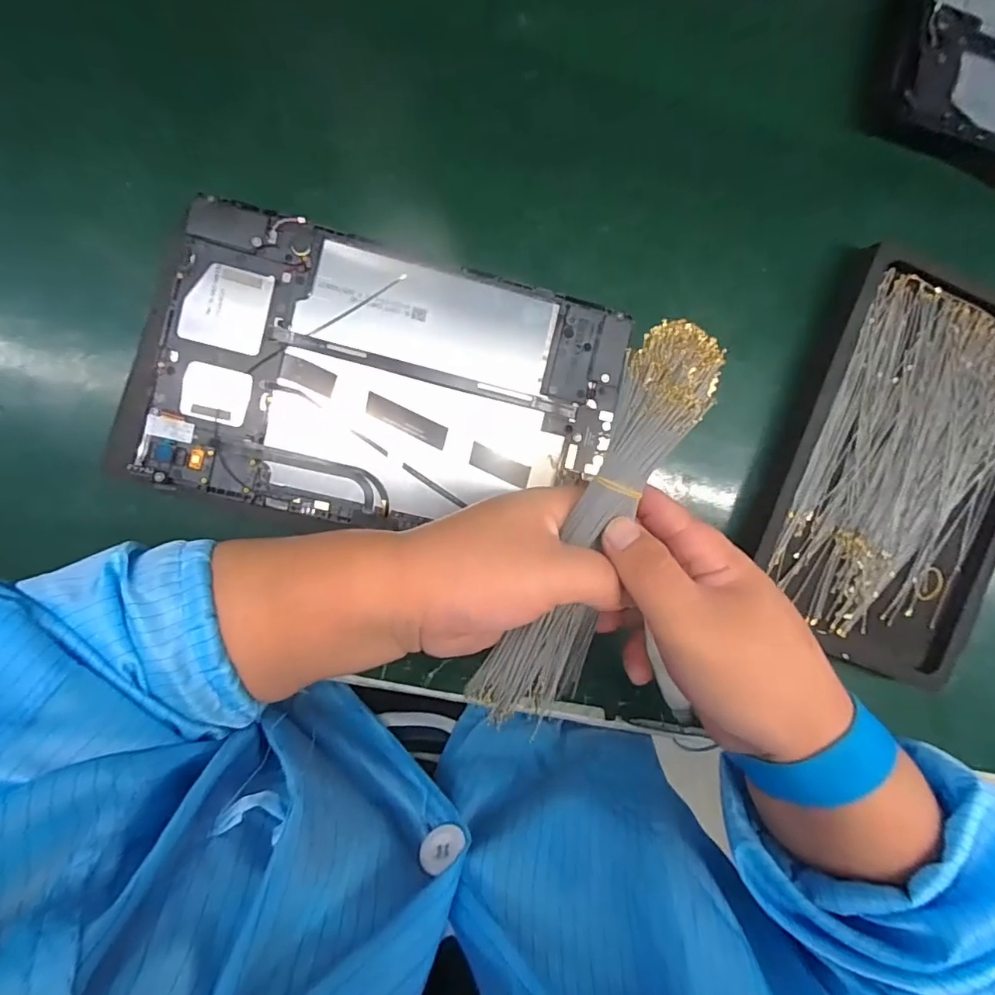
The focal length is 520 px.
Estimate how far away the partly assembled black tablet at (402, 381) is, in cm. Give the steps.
Edge pixels: (142, 331), (607, 437)
Actual size: about 26.6 cm
Size in pixels = sqrt((607 - 142)^2 + (437 - 331)^2) = 477 px
Distance from the camera = focal length * actual size / size in pixels = 520 * 26.6 / 477 = 29.0 cm
